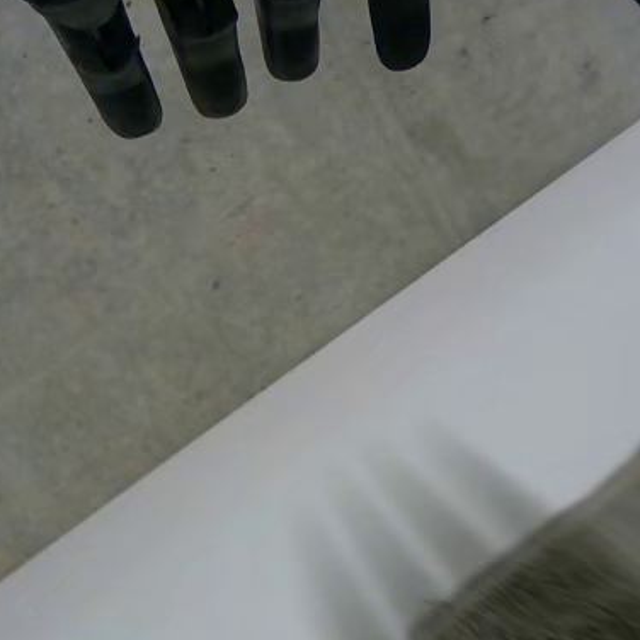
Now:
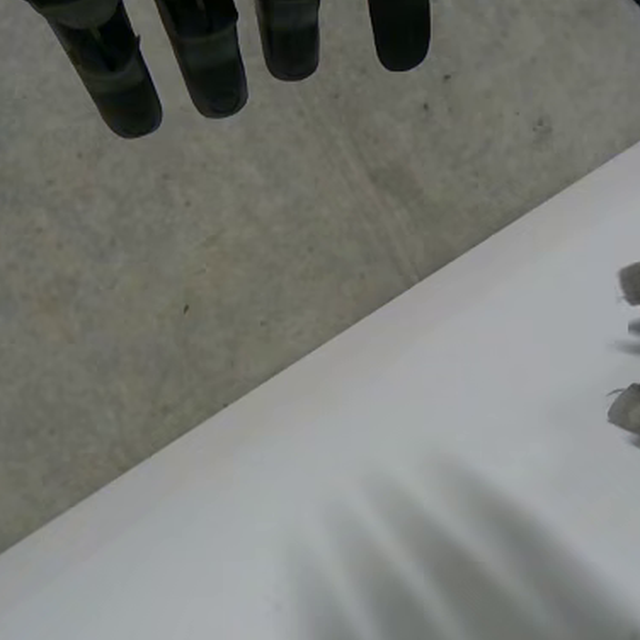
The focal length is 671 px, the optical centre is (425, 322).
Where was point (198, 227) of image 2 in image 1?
[224, 195]
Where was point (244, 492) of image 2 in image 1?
[304, 490]
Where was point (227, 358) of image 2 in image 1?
[262, 336]
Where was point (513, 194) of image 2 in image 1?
[559, 146]
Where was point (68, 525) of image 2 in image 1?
[106, 523]
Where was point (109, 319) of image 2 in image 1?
[134, 300]
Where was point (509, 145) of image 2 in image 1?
[554, 92]
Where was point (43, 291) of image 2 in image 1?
[60, 273]
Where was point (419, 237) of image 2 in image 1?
[461, 197]
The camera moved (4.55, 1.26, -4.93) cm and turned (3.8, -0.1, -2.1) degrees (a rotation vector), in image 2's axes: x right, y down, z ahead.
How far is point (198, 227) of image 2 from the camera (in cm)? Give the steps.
Match in image 1: (224, 195)
Lens distortion: small
Without the rotation = (224, 195) rotated by (-3.8, 0.1, 2.1) degrees = (231, 233)
Disparity in x = 231 - 198 = 33 px
Pixels from centre = 231 - 425 = -194 px
Depth = (focal length * move right - pixels from centre * move ahead) / disparity = (671 * 4.55 - (-194) * (-4.93)) / 33 = (3053.05 - 956.42) / 33 = 2096.63 / 33 = 63.5 cm
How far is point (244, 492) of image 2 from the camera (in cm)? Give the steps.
Match in image 1: (304, 490)
Lens distortion: small
Without the rotation = (304, 490) rotated by (-3.8, 0.1, 2.1) degrees = (296, 533)
Disparity in x = 296 - 244 = 52 px
Pixels from centre = 296 - 425 = -129 px
Depth = (focal length * move right - pixels from centre * move ahead) / disparity = (671 * 4.55 - (-129) * (-4.93)) / 52 = (3053.05 - 635.97) / 52 = 2417.08 / 52 = 46.5 cm
